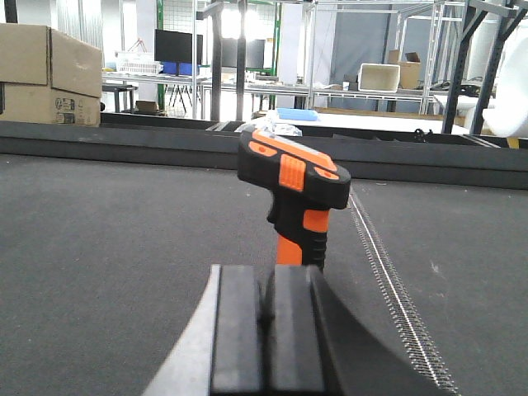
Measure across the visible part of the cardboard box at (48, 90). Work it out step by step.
True size ≈ 21.4 cm
Edge pixels: (47, 123), (52, 29)
Size in pixels = √((52 - 47)² + (123 - 29)²) = 94 px
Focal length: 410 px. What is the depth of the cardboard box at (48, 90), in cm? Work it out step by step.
Distance from the camera = focal length · true size / size in pixels = 410 · 21.4 / 94 = 93.3 cm
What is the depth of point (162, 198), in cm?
73.6
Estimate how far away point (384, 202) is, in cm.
77.5
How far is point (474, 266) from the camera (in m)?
0.54
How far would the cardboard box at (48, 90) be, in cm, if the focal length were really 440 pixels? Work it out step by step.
Distance from the camera = focal length · true size / size in pixels = 440 · 21.4 / 94 = 100.2 cm
